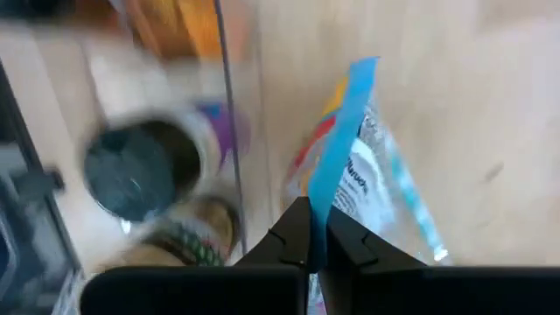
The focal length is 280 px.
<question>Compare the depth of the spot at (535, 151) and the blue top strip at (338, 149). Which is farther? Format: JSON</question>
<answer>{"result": "spot at (535, 151)"}</answer>
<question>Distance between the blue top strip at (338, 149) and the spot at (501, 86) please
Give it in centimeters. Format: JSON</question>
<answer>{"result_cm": 13.8}</answer>
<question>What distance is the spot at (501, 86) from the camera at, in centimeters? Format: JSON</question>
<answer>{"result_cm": 17.5}</answer>
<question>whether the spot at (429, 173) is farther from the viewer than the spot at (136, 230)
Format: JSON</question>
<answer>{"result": false}</answer>
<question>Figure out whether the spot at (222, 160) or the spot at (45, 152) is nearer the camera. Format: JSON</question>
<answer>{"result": "spot at (222, 160)"}</answer>
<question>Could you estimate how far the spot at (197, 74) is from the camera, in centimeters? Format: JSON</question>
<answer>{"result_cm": 21.4}</answer>
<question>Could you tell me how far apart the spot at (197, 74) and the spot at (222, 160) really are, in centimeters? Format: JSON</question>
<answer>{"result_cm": 9.3}</answer>
